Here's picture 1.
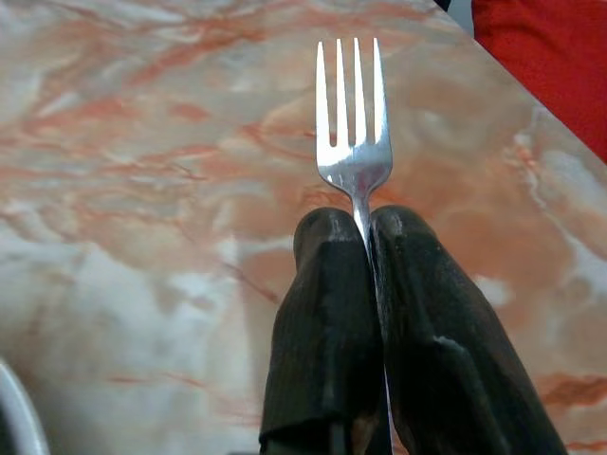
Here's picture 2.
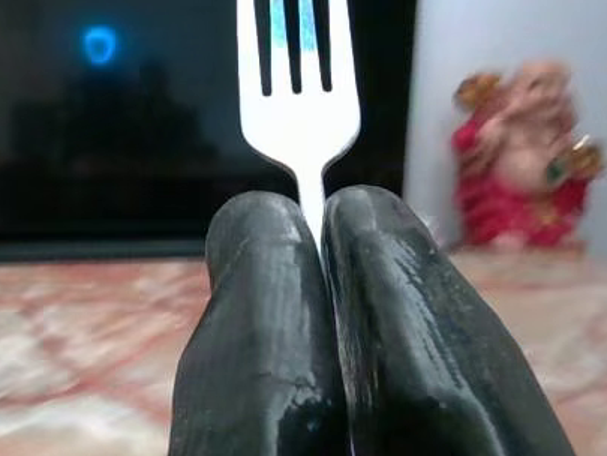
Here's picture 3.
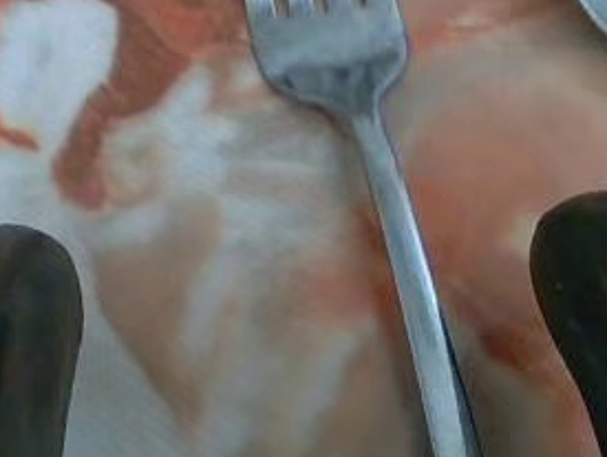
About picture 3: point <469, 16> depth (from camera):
5.7 in
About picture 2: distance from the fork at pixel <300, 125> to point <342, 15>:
1.1 in
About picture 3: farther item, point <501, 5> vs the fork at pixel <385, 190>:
point <501, 5>
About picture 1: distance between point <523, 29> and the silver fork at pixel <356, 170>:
24.6 in
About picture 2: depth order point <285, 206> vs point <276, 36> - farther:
point <276, 36>
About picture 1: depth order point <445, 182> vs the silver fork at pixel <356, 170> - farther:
point <445, 182>
